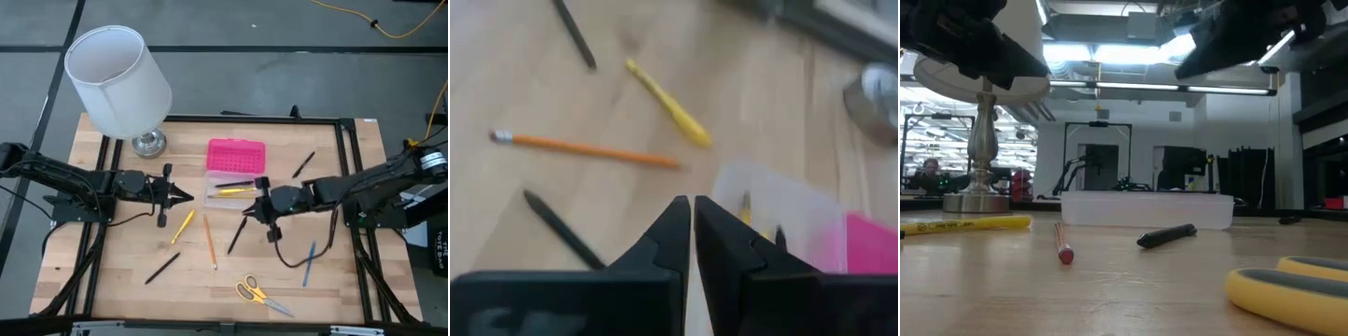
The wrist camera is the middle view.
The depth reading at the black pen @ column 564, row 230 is 0.239m.
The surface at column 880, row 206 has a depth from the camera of 0.383m.
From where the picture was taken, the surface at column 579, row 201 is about 0.259m away.
